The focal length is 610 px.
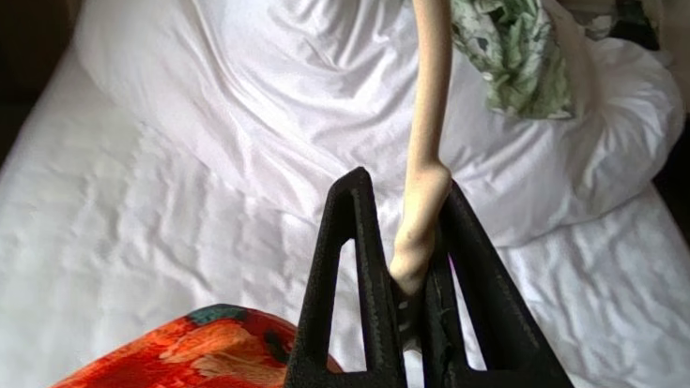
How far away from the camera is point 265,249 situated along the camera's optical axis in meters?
0.945

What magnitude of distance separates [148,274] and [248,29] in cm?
40.2

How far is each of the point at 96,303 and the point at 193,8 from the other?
1.733ft

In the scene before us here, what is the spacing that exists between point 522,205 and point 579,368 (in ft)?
0.856

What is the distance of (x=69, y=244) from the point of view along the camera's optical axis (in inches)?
35.52

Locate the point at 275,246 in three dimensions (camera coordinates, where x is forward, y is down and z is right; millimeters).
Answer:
(954, 85, -112)

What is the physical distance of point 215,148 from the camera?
1.032 m

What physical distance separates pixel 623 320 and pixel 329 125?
1.765ft

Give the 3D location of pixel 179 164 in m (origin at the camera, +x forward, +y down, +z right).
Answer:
(1.061, -0.051, -0.292)

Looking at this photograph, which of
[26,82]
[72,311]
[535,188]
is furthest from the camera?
[26,82]

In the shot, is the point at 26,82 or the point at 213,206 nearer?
the point at 213,206

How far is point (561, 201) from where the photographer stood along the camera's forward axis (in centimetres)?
98.3

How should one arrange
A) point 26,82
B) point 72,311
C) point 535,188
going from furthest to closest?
1. point 26,82
2. point 535,188
3. point 72,311

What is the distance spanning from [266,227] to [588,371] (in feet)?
1.728

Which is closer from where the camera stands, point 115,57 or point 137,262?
point 137,262

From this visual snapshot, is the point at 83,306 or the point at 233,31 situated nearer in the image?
the point at 83,306

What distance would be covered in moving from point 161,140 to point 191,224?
21.7 centimetres

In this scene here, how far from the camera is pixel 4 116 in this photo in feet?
6.268

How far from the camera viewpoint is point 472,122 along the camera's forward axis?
910 millimetres

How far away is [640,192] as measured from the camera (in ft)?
3.735

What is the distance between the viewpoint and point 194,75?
103.6 cm

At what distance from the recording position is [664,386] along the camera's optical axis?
2.747 ft

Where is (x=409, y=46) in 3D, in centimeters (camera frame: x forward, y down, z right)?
(89.3, -21.5, 9.3)
